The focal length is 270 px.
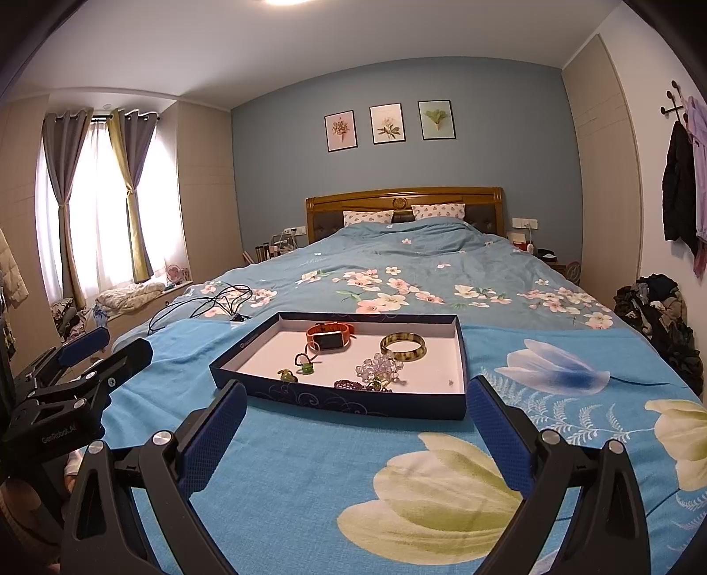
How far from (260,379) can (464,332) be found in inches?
11.43

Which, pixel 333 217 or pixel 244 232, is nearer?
pixel 333 217

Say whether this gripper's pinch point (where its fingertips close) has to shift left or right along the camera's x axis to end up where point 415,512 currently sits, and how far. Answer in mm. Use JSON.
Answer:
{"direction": "right", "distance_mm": 41}

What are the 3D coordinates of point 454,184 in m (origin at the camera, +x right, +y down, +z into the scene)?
(0.868, -1.059, 2.084)

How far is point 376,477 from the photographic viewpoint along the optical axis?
181 millimetres

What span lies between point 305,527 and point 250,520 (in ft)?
0.138

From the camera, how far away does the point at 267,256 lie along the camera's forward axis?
2.547 metres

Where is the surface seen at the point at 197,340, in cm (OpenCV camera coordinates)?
(-29.7, 6.4, 44.7)

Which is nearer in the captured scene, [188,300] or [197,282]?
[188,300]

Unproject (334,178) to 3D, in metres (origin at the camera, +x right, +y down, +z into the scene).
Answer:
(-0.194, -1.215, 2.386)

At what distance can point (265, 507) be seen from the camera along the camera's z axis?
156mm

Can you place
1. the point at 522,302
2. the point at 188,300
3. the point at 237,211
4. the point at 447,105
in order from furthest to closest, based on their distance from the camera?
1. the point at 237,211
2. the point at 447,105
3. the point at 188,300
4. the point at 522,302

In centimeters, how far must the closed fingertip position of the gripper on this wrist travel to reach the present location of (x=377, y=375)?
18.6

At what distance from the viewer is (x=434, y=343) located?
1.222 ft

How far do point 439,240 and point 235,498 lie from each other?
1816mm

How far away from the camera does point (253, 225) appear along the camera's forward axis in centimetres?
282.4

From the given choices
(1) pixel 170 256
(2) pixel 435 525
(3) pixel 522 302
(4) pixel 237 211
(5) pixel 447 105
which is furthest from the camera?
(4) pixel 237 211

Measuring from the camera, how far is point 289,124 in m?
2.297

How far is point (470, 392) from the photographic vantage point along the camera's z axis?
10.4 cm

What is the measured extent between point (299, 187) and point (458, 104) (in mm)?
1747

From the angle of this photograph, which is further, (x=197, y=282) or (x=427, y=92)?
(x=197, y=282)

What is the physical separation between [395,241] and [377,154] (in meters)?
0.995

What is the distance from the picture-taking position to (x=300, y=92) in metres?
2.123

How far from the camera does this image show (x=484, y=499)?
0.466 feet

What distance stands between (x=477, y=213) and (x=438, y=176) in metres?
0.480

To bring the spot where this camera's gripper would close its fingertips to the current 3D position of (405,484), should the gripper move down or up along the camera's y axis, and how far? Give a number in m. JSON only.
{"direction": "down", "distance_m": 0.099}

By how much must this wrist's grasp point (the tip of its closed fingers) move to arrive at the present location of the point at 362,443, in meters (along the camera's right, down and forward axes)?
(0.005, 0.085, 0.090)
